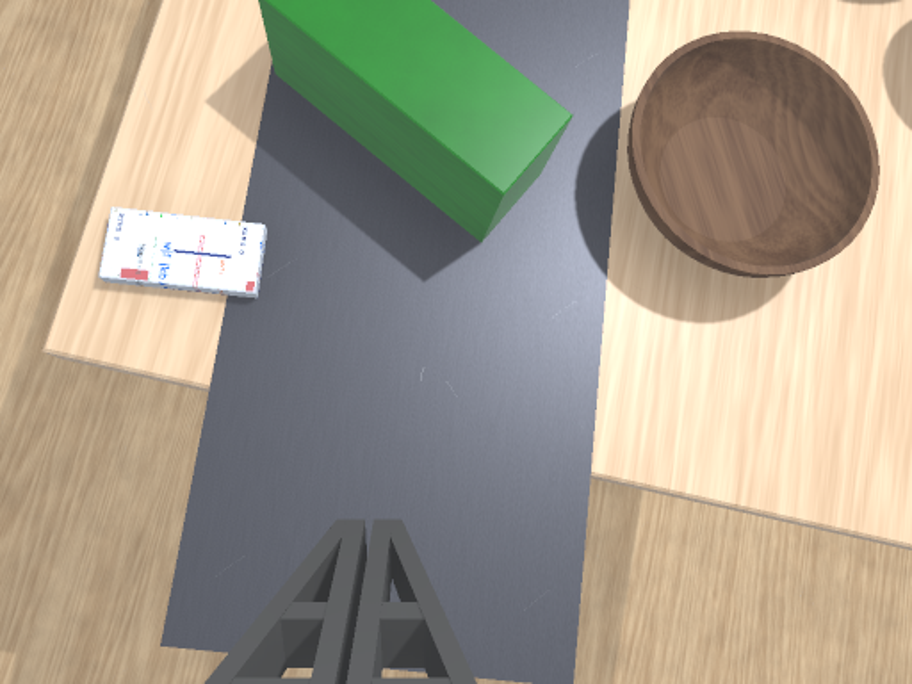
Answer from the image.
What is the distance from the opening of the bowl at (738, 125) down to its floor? About 4.1 cm
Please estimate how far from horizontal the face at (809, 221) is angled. About 44°
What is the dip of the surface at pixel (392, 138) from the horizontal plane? About 90°
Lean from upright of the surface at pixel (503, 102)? About 90°
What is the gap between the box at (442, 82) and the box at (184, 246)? About 7.7 cm
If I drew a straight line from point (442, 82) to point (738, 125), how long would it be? About 20.9 cm
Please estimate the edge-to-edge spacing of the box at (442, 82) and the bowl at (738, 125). About 4.1 cm
